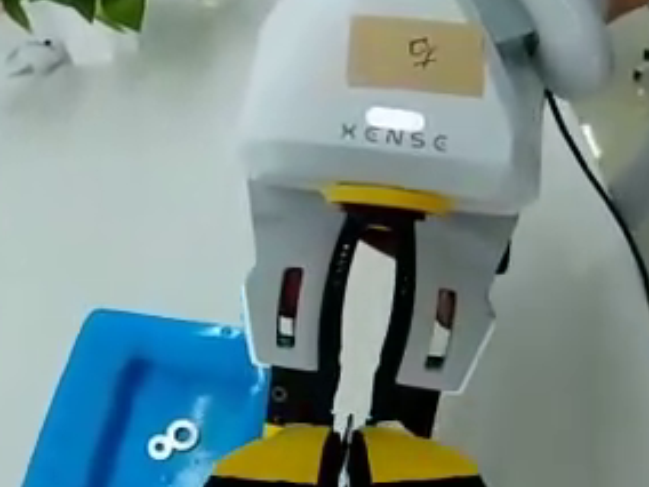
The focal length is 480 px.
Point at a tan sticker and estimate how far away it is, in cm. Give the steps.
Pixel: (401, 53)
Edges: (351, 48), (483, 61)
Size in the image = √((483 - 351)² + (61 - 48)²) = 133 px
Real size ≈ 2.5 cm
Depth = focal length × real size / size in the image = 480 × 2.5 / 133 = 9.0 cm
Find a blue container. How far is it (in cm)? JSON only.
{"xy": [140, 373], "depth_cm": 28.8}
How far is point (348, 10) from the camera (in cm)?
8.8
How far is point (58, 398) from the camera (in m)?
0.222
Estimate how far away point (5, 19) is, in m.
0.880
